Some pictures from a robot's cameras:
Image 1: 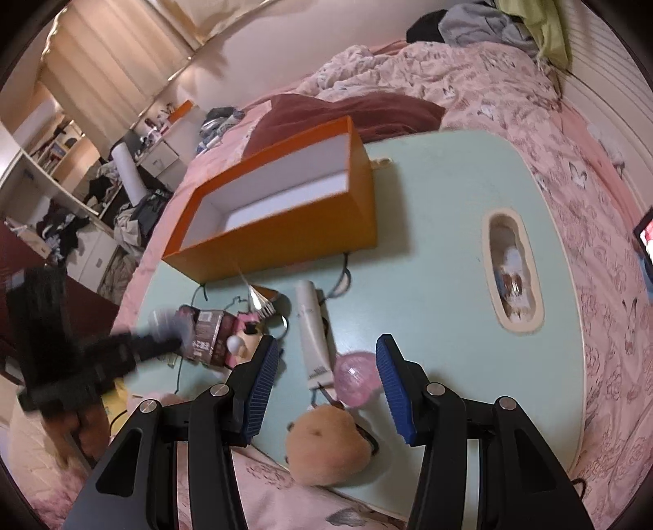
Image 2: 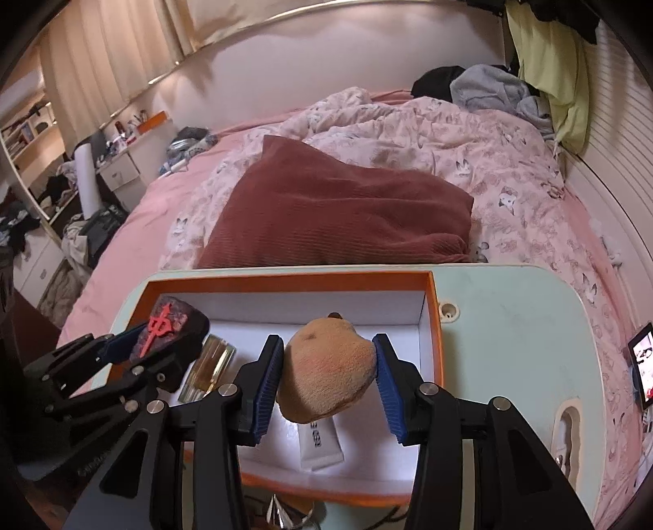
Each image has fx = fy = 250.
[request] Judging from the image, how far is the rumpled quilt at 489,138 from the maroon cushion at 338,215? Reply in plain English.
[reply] It's about 0.610 metres.
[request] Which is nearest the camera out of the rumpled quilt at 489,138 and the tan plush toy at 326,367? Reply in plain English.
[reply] The tan plush toy is closest.
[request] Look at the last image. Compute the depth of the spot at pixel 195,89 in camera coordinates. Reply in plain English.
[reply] The camera is 0.977 metres from the spot at pixel 195,89.
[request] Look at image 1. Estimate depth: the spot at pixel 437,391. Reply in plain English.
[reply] 0.071 metres, roughly.
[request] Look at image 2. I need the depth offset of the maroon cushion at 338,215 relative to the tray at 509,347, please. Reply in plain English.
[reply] Depth difference is 0.088 metres.
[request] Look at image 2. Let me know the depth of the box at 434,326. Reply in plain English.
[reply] Roughly 0.132 metres.
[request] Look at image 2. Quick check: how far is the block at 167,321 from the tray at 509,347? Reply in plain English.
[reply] 0.256 metres or so.
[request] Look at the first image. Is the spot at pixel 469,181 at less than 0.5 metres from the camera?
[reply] yes
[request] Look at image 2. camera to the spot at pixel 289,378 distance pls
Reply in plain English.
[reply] 0.102 metres from the camera.
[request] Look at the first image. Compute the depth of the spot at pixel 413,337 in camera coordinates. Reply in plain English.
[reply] About 0.168 metres.
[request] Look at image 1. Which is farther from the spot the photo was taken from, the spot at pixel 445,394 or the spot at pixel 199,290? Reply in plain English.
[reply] The more distant is the spot at pixel 199,290.
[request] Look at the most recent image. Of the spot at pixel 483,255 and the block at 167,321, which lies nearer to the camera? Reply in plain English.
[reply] The block at 167,321 is closer.
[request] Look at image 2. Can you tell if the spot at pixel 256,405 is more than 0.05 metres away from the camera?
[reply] yes
